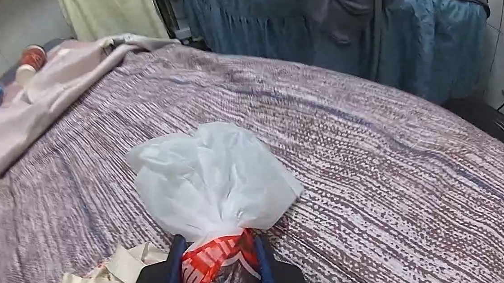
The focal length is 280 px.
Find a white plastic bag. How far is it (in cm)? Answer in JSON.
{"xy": [216, 177], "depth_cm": 12.3}
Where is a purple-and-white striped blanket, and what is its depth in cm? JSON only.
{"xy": [378, 173], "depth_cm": 13.1}
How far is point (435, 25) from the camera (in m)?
0.36
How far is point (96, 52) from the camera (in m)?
0.45
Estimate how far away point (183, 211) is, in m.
0.12
